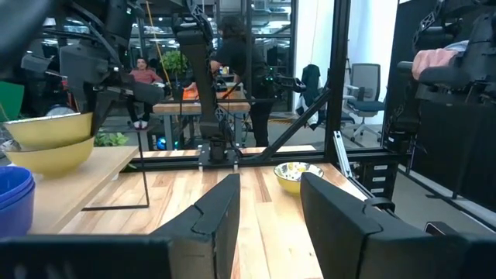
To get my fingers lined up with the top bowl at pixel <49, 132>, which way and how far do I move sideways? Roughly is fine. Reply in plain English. Looks like 29 centimetres to the left.
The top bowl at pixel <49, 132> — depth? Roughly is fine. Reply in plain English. Somewhere near 35 centimetres.
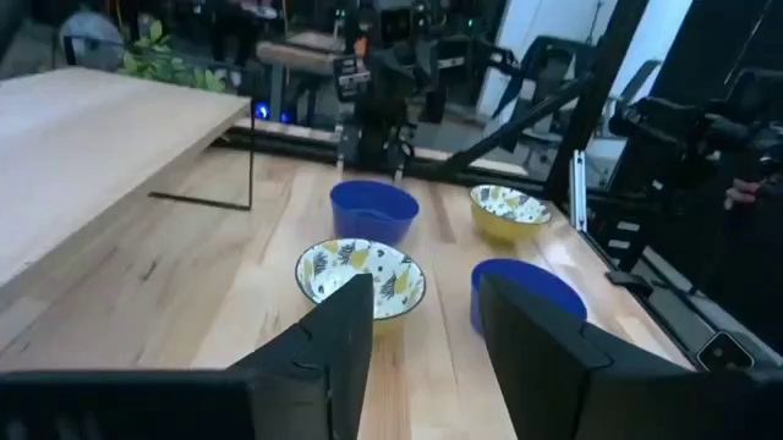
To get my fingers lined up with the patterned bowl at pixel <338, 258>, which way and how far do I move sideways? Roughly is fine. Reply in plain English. Looks like 7 centimetres to the left.
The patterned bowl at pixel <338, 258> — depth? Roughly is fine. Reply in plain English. Somewhere near 42 centimetres.
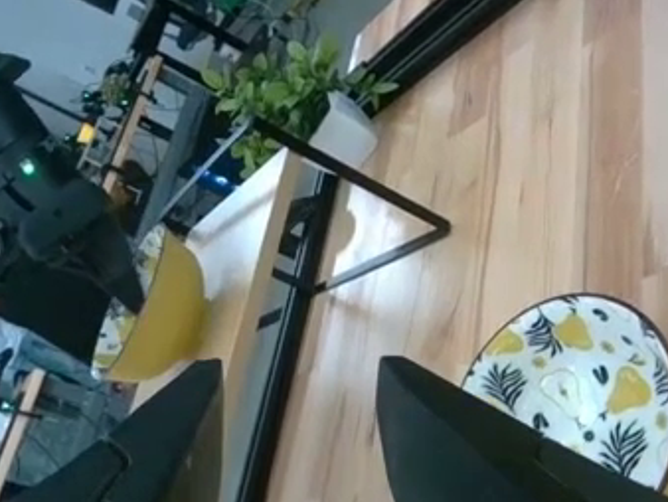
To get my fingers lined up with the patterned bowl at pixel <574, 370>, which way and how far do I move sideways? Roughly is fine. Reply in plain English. Looks like 16 centimetres to the right.
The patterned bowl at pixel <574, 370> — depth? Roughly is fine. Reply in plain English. Somewhere near 33 centimetres.
